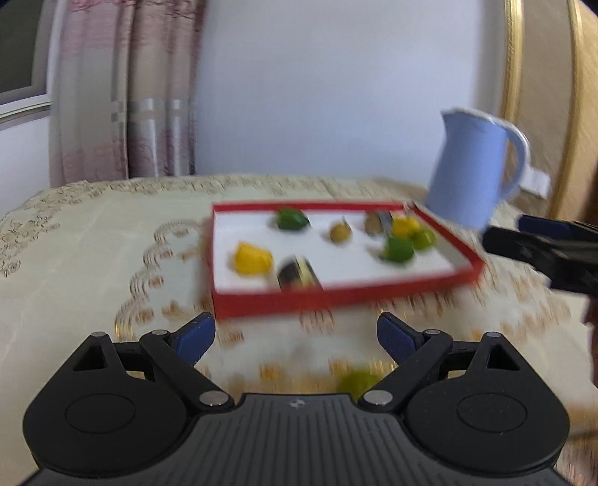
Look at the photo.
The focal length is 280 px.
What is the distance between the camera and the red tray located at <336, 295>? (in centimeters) 24
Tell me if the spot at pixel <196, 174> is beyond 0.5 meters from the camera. Yes
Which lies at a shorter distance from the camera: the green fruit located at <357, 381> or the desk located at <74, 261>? green fruit
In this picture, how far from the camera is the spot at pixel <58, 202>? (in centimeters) 40
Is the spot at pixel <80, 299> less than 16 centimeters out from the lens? No
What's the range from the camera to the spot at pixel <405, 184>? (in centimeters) 68
